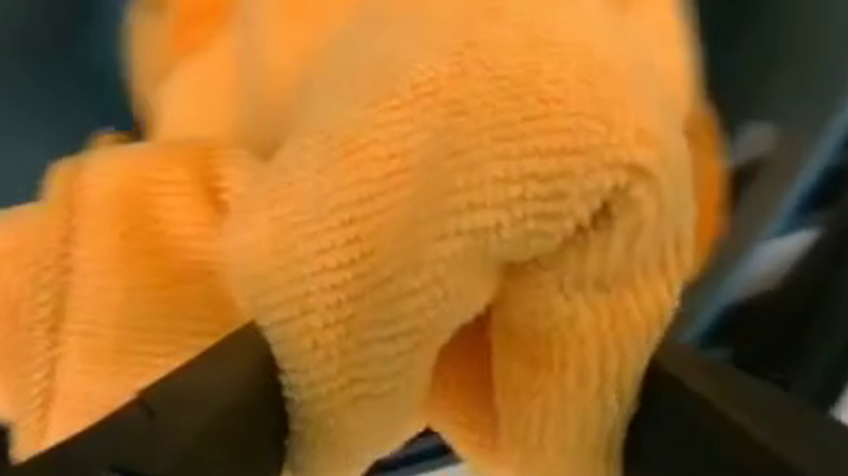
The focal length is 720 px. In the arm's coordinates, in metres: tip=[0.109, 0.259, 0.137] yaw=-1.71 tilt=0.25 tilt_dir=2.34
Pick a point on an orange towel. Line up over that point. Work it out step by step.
Orange towel: pixel (426, 291)
Going straight down, the gripper lands at: (454, 335)
Gap right in the picture: about -0.003 m
Gap up in the picture: about 0.023 m
Picture right, in the arm's axes = (cos(yaw), sin(yaw)) = (cos(-1.71), sin(-1.71)) = (-0.139, -0.990)
Picture up, in the arm's axes = (-sin(yaw), cos(yaw)) = (0.990, -0.139)
Move = gap right * picture right + gap up * picture up = -0.003 * (-0.139, -0.990) + 0.023 * (0.990, -0.139) = (0.023, 0.000) m
New position = tip + move = (0.109, 0.259) + (0.023, 0.000) = (0.132, 0.259) m
Distance to move = sqrt(0.023^2 + 0.000^2) = 0.023 m
Lined up already (within 0.02 m)? 0.023 >= 0.02, so no
